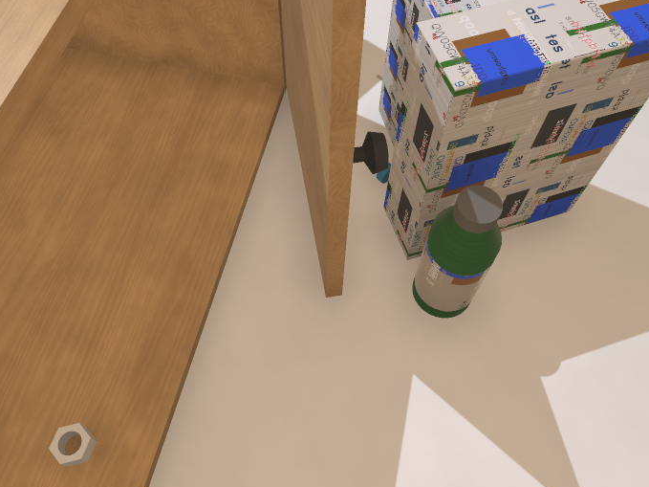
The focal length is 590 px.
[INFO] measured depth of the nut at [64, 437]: 43.3 cm.
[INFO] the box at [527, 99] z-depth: 37.1 cm.
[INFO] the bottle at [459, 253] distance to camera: 41.2 cm.
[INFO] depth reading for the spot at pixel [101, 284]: 50.0 cm.
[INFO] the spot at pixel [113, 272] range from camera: 50.6 cm.
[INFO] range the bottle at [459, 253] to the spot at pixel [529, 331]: 13.2 cm.
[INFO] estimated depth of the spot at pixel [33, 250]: 51.6 cm.
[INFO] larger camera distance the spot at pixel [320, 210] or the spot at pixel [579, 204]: The spot at pixel [579, 204].
